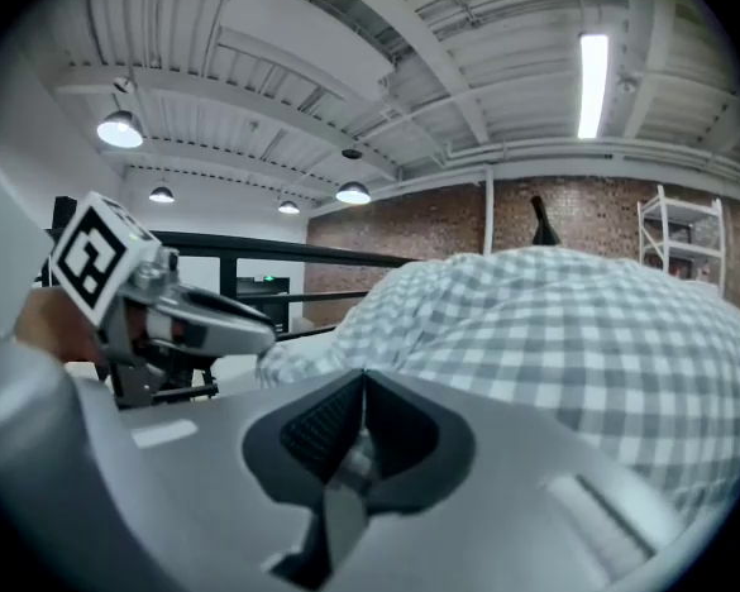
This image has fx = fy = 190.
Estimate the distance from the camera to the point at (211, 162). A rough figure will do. 2.5 m
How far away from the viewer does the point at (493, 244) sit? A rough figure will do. 2.4 m
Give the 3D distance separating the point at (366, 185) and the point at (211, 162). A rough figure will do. 3.5 m
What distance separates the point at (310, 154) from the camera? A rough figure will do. 3.1 m
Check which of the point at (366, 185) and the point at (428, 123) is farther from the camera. the point at (366, 185)
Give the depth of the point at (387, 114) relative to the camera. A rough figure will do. 1.7 m
